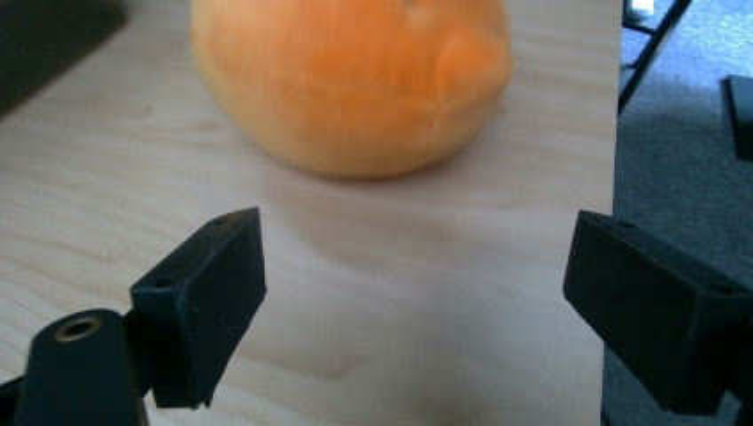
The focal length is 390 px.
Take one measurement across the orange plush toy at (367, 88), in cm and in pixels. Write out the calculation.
Physical span ≈ 13.0 cm
Edge pixels: (210, 88), (501, 88)
Span in pixels = 501 − 210 = 291 px
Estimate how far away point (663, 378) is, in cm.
6.6
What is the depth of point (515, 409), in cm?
14.8
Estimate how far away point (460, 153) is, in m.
0.21
